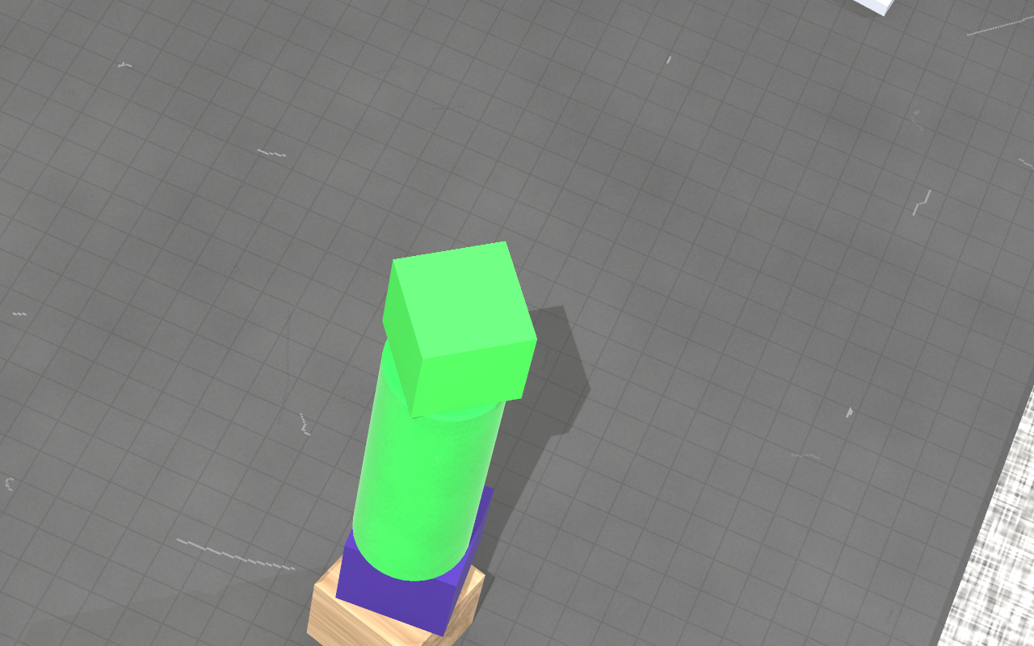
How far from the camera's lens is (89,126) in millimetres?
808

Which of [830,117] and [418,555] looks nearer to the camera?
[418,555]

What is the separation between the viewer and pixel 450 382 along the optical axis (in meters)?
0.601

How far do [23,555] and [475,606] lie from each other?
11.9 cm

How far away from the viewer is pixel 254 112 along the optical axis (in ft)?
2.684

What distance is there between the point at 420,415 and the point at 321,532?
14.8cm

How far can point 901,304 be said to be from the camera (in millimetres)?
813

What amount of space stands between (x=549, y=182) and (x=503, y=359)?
0.226m

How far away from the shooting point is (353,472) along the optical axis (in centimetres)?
76.0

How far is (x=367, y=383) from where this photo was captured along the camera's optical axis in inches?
30.53

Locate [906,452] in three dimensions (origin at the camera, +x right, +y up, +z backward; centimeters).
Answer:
(10.9, -3.6, -78.7)

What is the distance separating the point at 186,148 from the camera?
0.808 meters

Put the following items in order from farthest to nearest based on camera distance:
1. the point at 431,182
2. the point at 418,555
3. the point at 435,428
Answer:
the point at 431,182 → the point at 418,555 → the point at 435,428

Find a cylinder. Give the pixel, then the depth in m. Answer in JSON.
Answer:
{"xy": [420, 481], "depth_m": 0.636}

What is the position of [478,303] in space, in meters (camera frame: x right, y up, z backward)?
(-0.008, 0.004, -0.598)

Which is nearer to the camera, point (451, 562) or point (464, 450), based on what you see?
point (464, 450)

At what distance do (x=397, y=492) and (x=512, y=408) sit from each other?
0.137 m

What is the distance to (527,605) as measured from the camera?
0.747 meters
